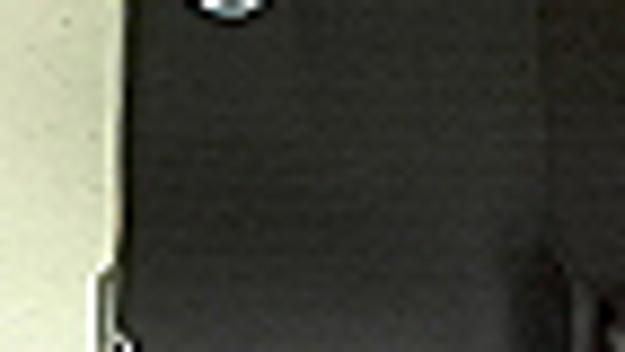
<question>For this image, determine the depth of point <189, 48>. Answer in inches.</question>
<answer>17 inches</answer>
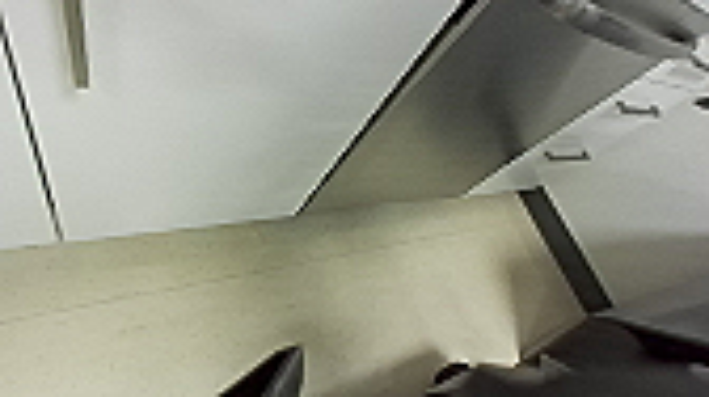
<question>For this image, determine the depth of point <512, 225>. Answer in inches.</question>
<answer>61 inches</answer>
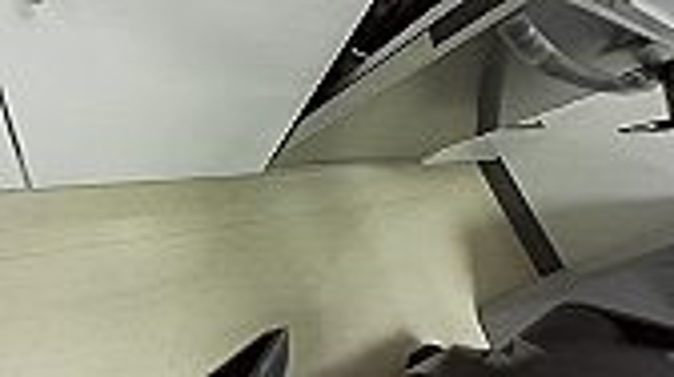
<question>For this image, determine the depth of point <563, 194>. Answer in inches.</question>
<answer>54 inches</answer>
